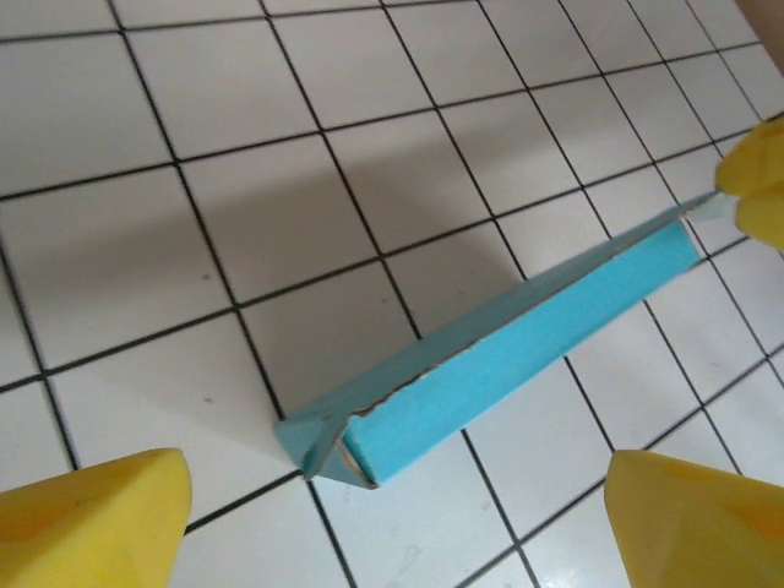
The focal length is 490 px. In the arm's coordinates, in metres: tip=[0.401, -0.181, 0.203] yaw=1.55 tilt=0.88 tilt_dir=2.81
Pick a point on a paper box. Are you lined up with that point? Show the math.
Paper box: at (374, 425)
Where the gripper would land, going straight down: (271, 477)
Gap right in the image ≈ 0.016 m
Gap up in the image ≈ 0.015 m
Image right, in the arm's axes = (cos(yaw), sin(yaw)) = (cos(1.55), sin(1.55)) = (0.021, 1.000)
Image up, in the arm's axes = (-sin(yaw), cos(yaw)) = (-1.000, 0.021)
Move = gap right * image right + gap up * image up = 0.016 * (0.021, 1.000) + 0.015 * (-1.000, 0.021) = (-0.015, 0.016) m
New position = tip + move = (0.401, -0.181) + (-0.015, 0.016) = (0.386, -0.165) m
Distance to move = sqrt((-0.015)^2 + 0.016^2) = 0.022 m
Lined up (within 0.02 m)? 0.022 >= 0.02, so no
